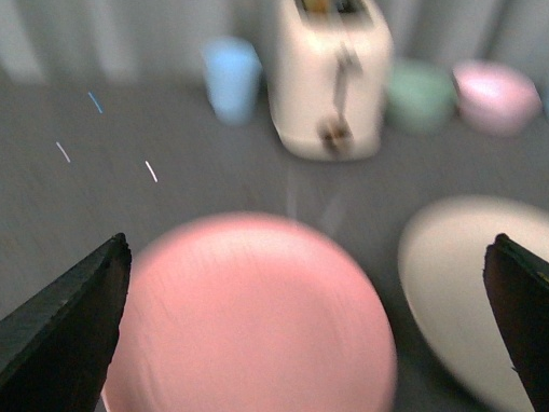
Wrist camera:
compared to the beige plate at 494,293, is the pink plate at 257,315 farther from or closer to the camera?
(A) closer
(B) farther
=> B
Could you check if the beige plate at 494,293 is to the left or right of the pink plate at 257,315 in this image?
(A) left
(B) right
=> B
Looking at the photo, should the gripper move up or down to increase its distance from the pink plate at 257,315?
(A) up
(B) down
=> A
